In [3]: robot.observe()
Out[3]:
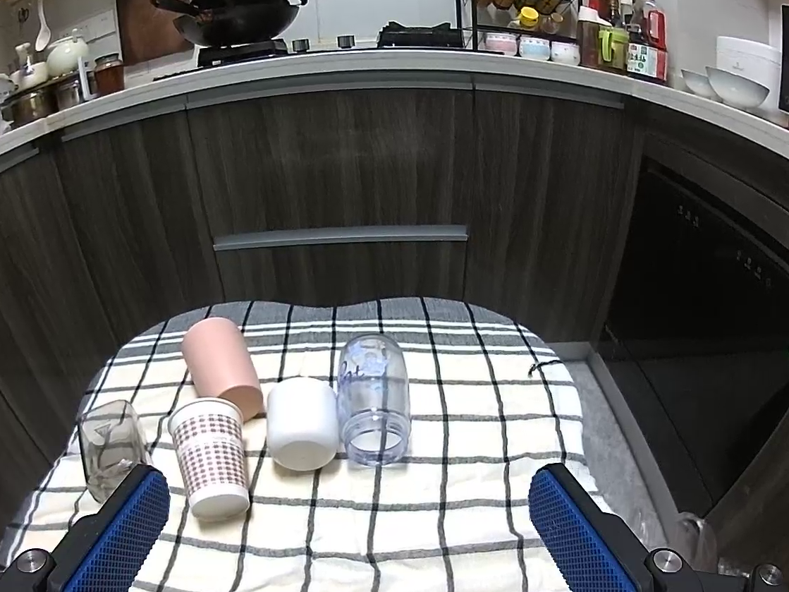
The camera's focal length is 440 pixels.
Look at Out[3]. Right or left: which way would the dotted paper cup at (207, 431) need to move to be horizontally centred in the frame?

right

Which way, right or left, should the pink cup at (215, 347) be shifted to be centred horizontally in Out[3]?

right

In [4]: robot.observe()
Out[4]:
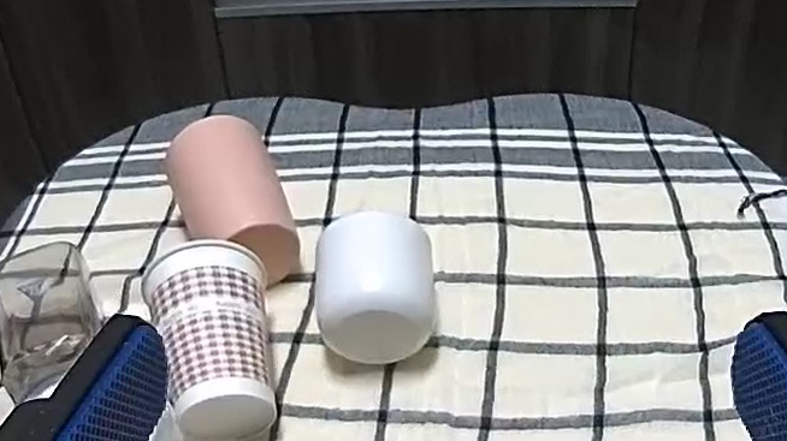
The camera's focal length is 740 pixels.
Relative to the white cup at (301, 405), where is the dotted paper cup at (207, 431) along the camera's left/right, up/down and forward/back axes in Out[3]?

left by 0.081 m, down by 0.021 m, back by 0.023 m

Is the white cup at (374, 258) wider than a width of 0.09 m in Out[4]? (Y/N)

N

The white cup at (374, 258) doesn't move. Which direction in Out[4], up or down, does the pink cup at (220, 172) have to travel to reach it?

down

